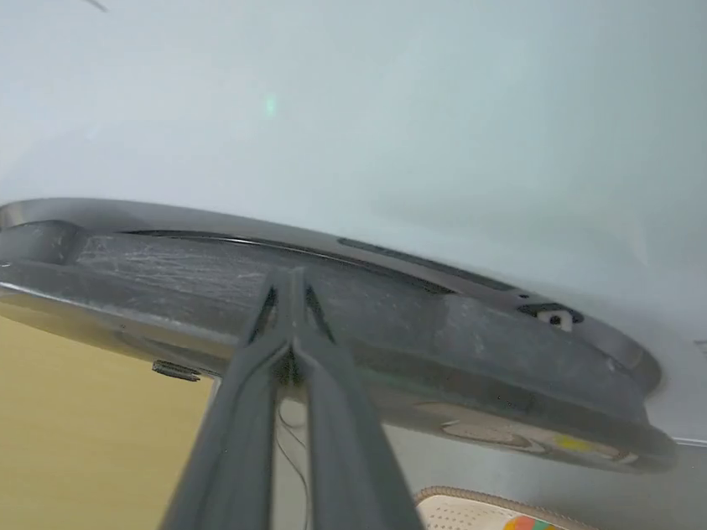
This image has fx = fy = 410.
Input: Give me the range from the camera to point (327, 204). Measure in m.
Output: About 0.123 m.
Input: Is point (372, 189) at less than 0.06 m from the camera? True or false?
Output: false
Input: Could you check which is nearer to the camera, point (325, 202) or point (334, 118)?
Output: That's point (334, 118).
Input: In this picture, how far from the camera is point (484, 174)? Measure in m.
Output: Estimated at 0.102 m.
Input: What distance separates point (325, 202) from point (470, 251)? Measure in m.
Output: Close to 0.048 m.
